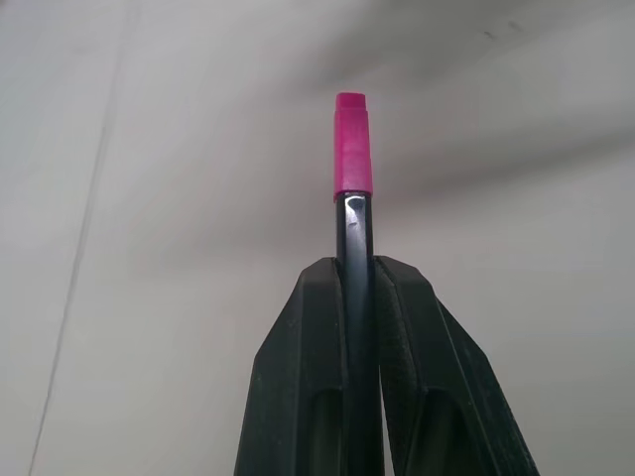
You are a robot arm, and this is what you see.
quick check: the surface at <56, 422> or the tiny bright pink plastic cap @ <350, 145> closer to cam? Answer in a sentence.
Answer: Between the tiny bright pink plastic cap @ <350, 145> and the surface at <56, 422>, the nearer to the camera turns out to be the tiny bright pink plastic cap @ <350, 145>.
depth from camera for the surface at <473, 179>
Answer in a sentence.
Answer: The scene depth at the surface at <473, 179> is 135mm.
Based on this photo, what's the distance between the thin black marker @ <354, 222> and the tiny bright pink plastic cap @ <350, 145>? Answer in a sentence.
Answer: A straight line from the thin black marker @ <354, 222> to the tiny bright pink plastic cap @ <350, 145> would be 23mm long.
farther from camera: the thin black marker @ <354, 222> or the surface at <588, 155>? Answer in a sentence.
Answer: Between the thin black marker @ <354, 222> and the surface at <588, 155>, the object deeper in the scene is the surface at <588, 155>.
